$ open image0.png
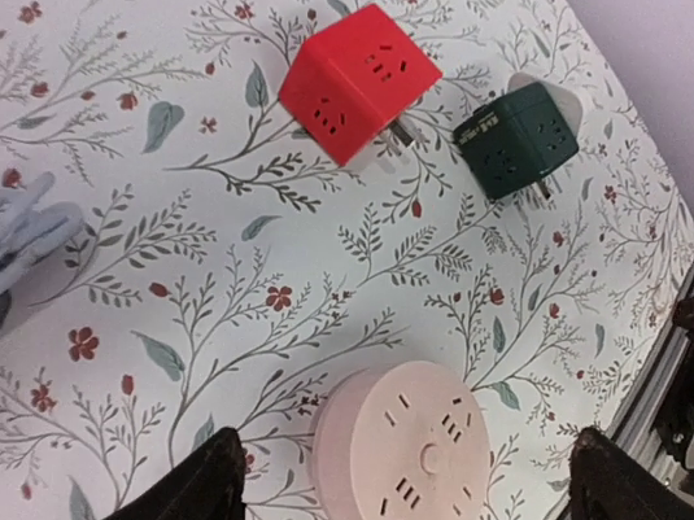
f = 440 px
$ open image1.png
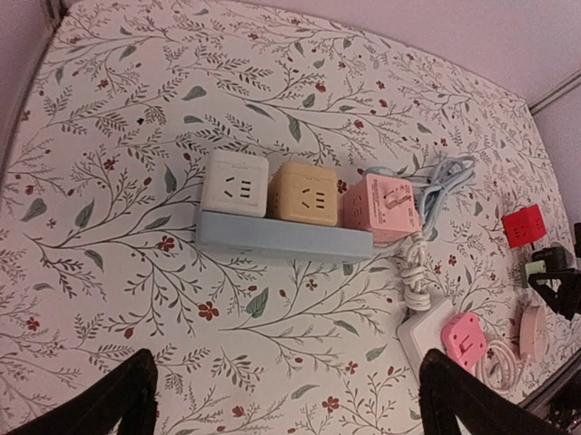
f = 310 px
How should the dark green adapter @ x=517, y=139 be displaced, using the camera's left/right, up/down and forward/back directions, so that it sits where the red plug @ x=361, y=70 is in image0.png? Left by 9.0 centimetres, up by 2.3 centimetres, back by 5.4 centimetres.
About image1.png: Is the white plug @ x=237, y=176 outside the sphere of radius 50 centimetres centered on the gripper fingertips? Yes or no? No.
